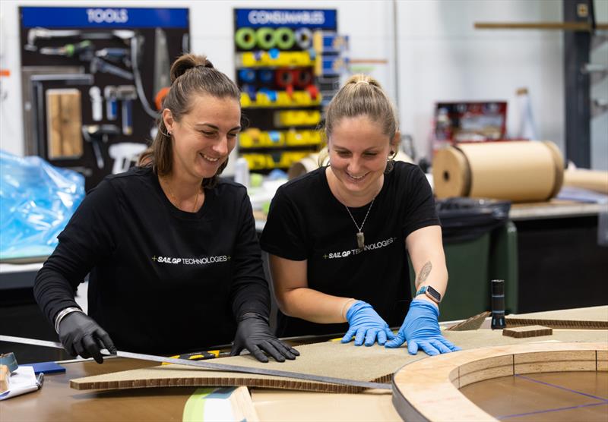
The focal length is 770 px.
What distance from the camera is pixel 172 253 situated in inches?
75.2

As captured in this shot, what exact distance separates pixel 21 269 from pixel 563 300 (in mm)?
2976

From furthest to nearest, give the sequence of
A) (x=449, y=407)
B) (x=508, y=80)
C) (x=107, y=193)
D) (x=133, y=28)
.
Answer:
(x=508, y=80) → (x=133, y=28) → (x=107, y=193) → (x=449, y=407)

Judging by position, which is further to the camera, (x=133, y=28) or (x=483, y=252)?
(x=133, y=28)

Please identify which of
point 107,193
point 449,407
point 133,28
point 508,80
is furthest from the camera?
point 508,80

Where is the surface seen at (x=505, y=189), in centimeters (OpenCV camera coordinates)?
(118, -13, 452)

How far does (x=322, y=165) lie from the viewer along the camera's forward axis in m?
2.22

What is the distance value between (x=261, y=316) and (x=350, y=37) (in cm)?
497

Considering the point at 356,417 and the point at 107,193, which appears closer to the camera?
the point at 356,417

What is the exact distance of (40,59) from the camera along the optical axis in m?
5.62

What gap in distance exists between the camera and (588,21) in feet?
23.1

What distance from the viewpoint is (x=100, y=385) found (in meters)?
1.54

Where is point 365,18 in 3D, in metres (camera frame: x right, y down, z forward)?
(0.53, -1.64, 6.59)

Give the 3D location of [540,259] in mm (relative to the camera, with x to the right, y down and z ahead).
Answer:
(1343, 278, 4383)

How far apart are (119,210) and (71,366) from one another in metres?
0.39

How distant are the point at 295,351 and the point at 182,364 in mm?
262

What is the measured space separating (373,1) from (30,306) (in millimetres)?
4463

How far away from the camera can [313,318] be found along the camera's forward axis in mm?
2025

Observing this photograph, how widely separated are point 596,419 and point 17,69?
5.13 meters

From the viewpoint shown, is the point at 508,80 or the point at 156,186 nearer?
the point at 156,186

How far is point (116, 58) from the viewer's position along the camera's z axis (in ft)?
19.0

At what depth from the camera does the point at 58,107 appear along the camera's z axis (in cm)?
564

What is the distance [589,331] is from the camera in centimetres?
194
